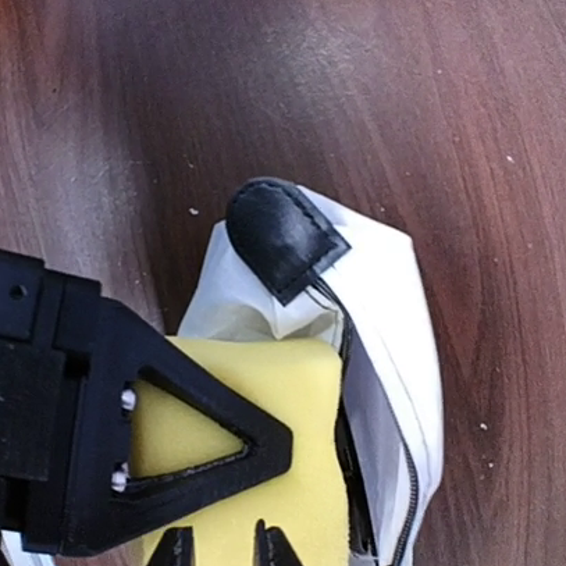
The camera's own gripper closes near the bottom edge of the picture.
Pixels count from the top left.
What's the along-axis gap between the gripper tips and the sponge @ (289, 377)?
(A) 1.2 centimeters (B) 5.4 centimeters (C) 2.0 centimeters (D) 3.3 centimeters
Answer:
B
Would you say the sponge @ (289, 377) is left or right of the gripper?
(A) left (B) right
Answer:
B
